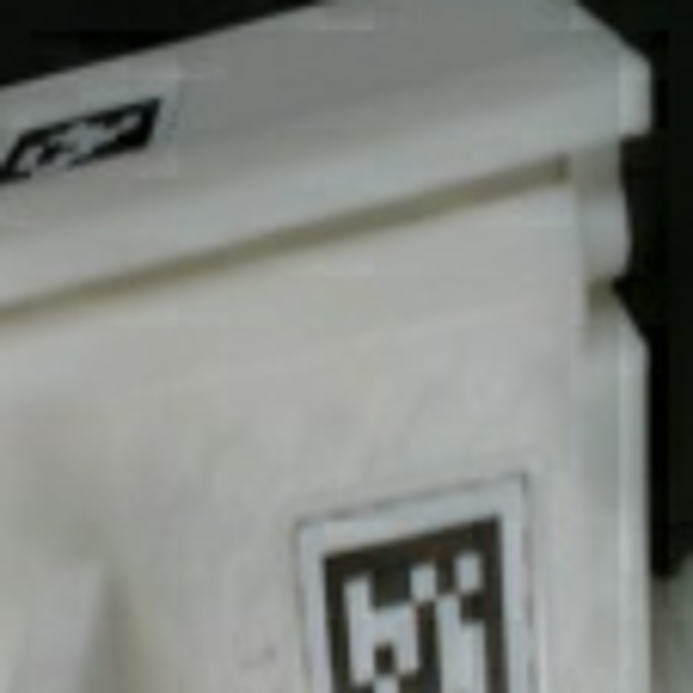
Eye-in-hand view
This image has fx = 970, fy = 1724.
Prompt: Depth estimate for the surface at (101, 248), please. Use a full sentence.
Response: The distance from the camera to the surface at (101, 248) is 10.0 cm.

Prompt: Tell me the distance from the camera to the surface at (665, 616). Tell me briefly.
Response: The depth of the surface at (665, 616) is 13.9 cm.

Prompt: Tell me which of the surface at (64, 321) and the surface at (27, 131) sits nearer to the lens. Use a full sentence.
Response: From the camera's viewpoint, the closer of the surface at (64, 321) and the surface at (27, 131) is the surface at (64, 321).

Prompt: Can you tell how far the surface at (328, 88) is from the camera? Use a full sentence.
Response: The z-distance from the camera to the surface at (328, 88) is 11.6 cm.

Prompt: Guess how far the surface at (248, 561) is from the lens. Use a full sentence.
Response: Looking through the camera, the surface at (248, 561) is about 10.7 cm away.

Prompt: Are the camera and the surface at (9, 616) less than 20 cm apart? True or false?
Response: true

